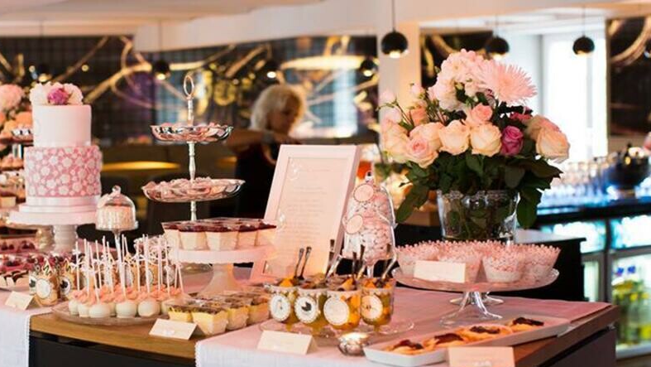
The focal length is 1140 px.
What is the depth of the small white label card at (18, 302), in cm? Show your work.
Edges: (7, 297), (31, 304)
True size ≈ 7.0 cm
Apparent size = √((31 - 7)² + (304 - 297)²) = 25 px
Distance from the camera = focal length × true size / apparent size = 1140 × 7.0 / 25 = 319.2 cm
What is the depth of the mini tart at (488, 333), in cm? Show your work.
Edges: (462, 335), (509, 327)
True size ≈ 10.0 cm
Apparent size = √((509 - 462)² + (335 - 327)²) = 48 px
Distance from the camera = focal length × true size / apparent size = 1140 × 10.0 / 48 = 237.5 cm
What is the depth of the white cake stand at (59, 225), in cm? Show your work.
Edges: (6, 218), (95, 220)
True size ≈ 28.6 cm
Apparent size = √((95 - 6)² + (220 - 218)²) = 89 px
Distance from the camera = focal length × true size / apparent size = 1140 × 28.6 / 89 = 366.3 cm
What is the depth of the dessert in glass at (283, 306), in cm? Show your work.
Edges: (286, 277), (288, 329)
True size ≈ 11.6 cm
Apparent size = √((288 - 286)² + (329 - 277)²) = 52 px
Distance from the camera = focal length × true size / apparent size = 1140 × 11.6 / 52 = 254.3 cm
